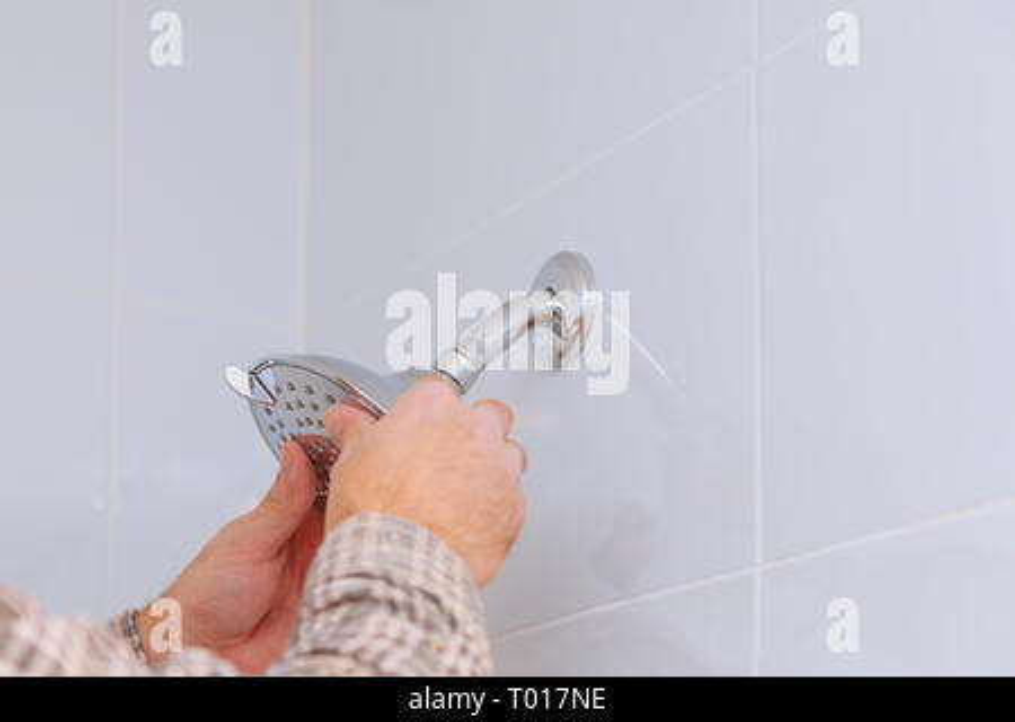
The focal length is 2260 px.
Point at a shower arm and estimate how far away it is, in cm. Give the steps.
Pixel: (501, 337)
Endpoints: (438, 373), (560, 301)
Span in pixels = √((560 - 438)² + (373 - 301)²) = 142 px
Physical span ≈ 8.5 cm
Distance from the camera = focal length · physical span / span in pixels = 2260 · 8.5 / 142 = 135.3 cm
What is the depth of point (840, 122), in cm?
132.0
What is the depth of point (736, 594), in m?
1.339
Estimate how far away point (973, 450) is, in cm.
122.2
